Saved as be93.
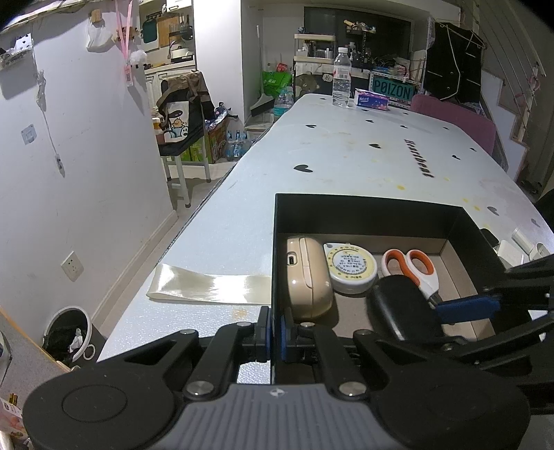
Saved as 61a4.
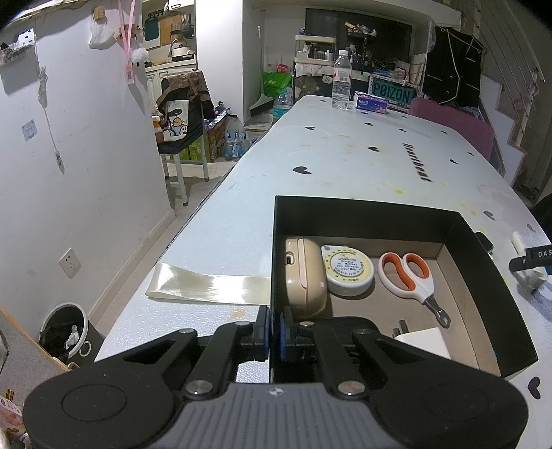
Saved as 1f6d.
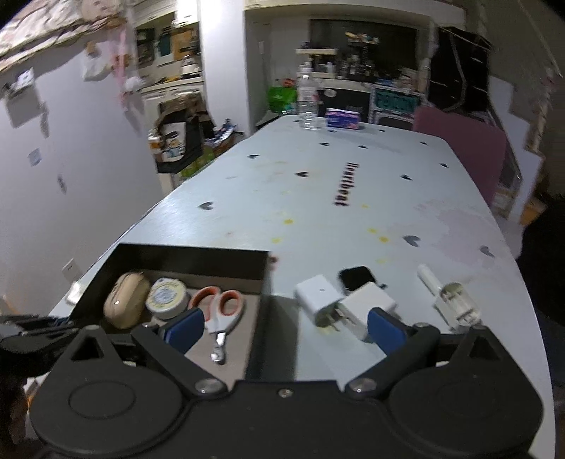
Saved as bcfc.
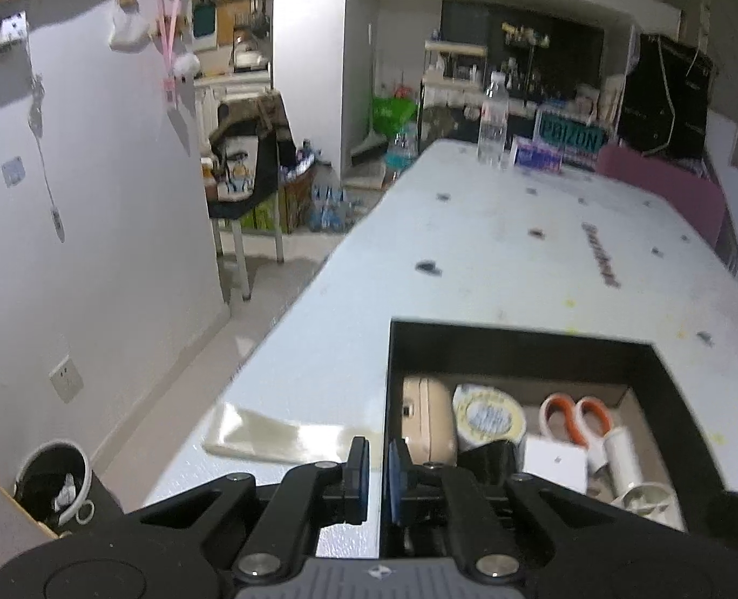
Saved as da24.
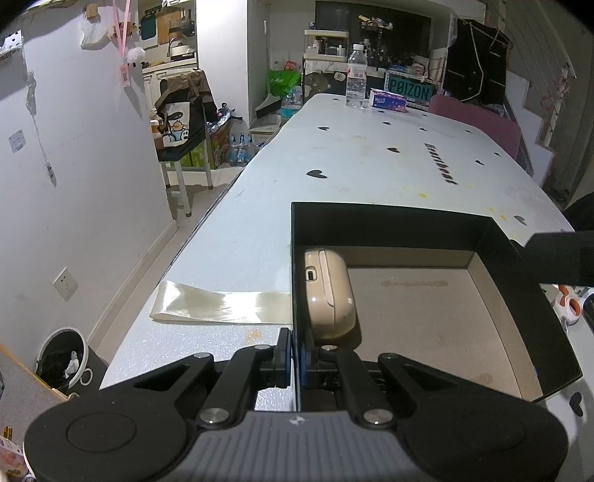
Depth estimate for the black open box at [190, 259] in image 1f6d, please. about 28 cm
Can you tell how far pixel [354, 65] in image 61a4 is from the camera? about 151 cm
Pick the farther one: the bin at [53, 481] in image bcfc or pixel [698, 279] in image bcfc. the bin at [53, 481] in image bcfc
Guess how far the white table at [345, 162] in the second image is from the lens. about 44 cm
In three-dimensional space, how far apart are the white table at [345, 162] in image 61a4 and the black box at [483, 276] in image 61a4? about 33 cm
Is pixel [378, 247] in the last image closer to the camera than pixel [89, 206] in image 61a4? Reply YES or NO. YES
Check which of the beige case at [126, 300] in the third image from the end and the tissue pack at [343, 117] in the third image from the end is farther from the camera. the tissue pack
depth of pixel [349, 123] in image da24 about 62 cm
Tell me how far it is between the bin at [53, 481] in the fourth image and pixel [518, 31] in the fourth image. about 252 cm
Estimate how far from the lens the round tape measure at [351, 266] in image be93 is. about 22 cm
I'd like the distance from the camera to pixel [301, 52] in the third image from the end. about 166 cm
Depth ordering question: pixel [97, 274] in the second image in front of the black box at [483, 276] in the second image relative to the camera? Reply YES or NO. NO
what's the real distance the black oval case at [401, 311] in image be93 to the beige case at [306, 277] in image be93 about 8 cm
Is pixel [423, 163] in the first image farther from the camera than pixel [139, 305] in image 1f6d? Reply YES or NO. YES
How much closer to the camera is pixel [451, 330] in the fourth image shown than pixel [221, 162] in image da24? 176 cm
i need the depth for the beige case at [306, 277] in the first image about 18 cm
